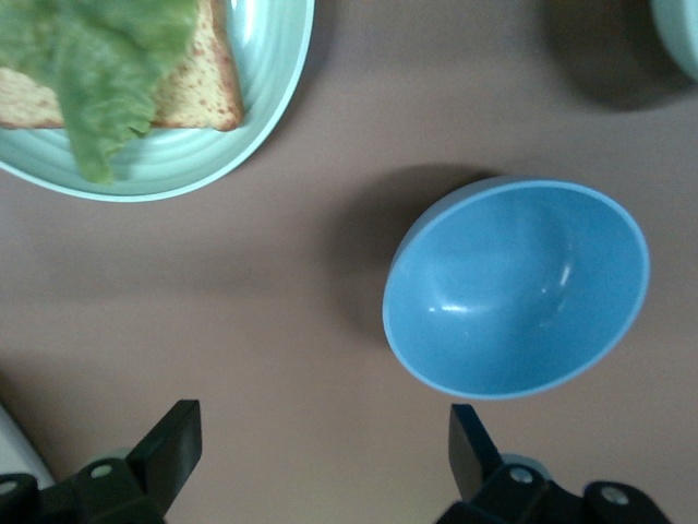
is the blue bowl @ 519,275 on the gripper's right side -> yes
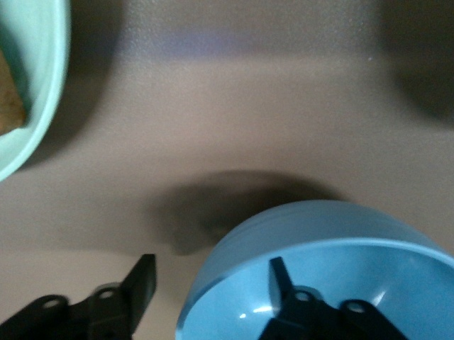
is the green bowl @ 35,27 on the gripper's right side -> no
